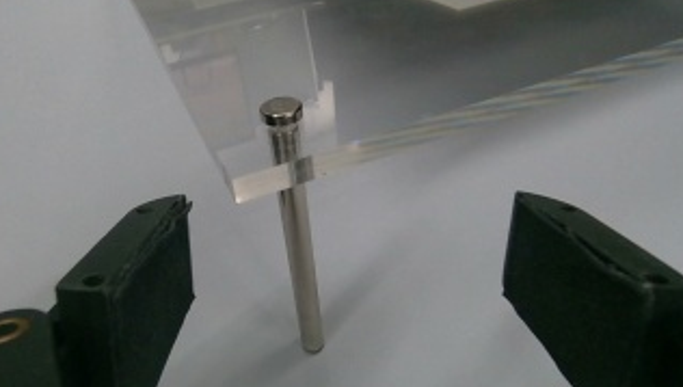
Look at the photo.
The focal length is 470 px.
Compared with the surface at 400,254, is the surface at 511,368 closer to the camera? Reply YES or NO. YES
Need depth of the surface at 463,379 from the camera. 12.2 cm
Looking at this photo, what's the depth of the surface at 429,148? 17.4 cm
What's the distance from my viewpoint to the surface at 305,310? 11.5 cm
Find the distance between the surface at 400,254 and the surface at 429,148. 4.7 cm
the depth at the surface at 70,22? 21.6 cm
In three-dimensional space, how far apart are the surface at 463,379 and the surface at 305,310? 4.4 cm
